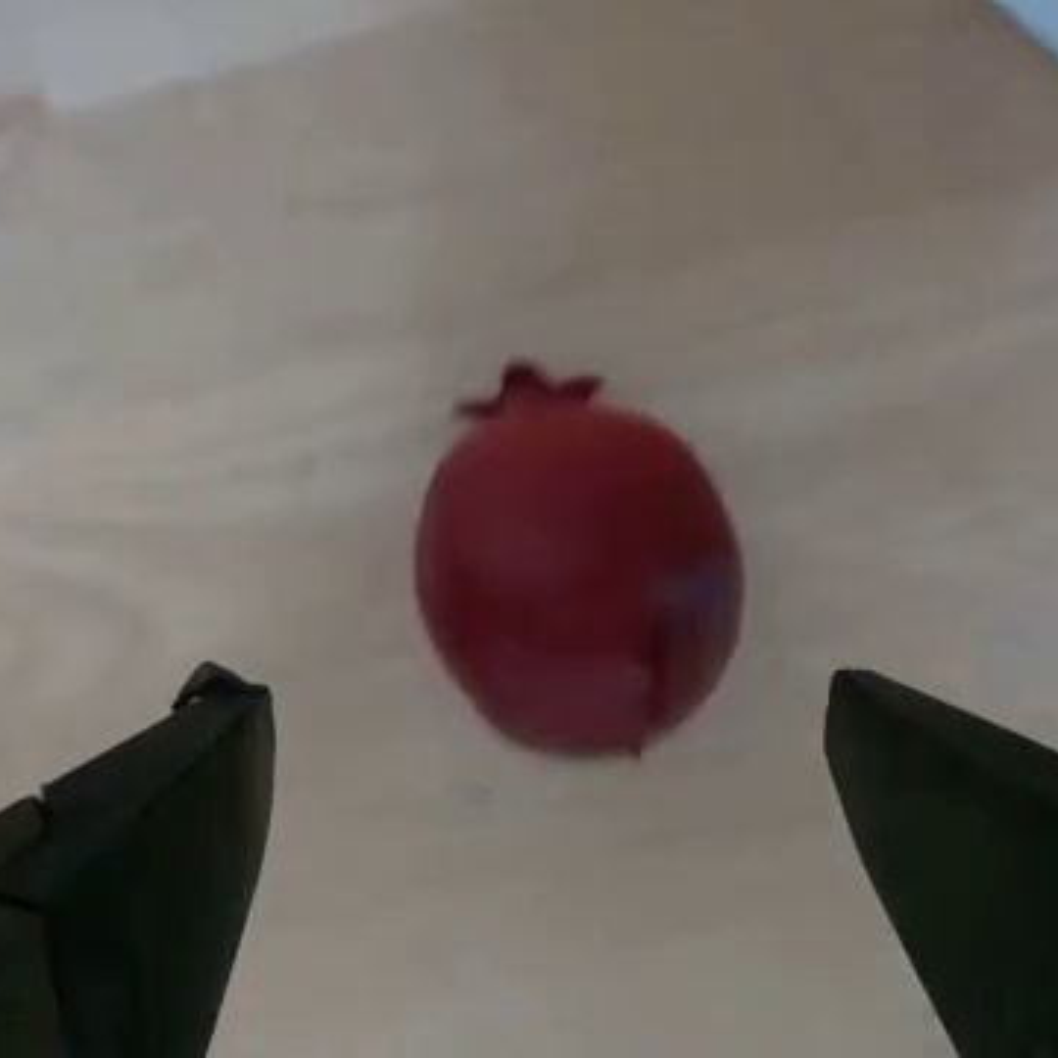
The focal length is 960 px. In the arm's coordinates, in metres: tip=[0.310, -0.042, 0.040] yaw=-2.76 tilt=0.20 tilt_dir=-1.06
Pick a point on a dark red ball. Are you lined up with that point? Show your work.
Dark red ball: at (577, 574)
Going straight down, the gripper lands at: (542, 673)
Gap right in the image ≈ 0.004 m
Gap up in the image ≈ 0.013 m
Image right, in the arm's axes = (cos(yaw), sin(yaw)) = (cos(-2.76), sin(-2.76)) = (-0.928, -0.372)
Image up, in the arm's axes = (-sin(yaw), cos(yaw)) = (0.372, -0.928)
Move = gap right * image right + gap up * image up = 0.004 * (-0.928, -0.372) + 0.013 * (0.372, -0.928) = (0.001, -0.014) m
Goal = tip + move = (0.310, -0.042) + (0.001, -0.014) = (0.311, -0.056) m
Length of the move = sqrt(0.001^2 + (-0.014)^2) = 0.014 m
Lined up (within 0.02 m)? 0.014 < 0.02, so yes
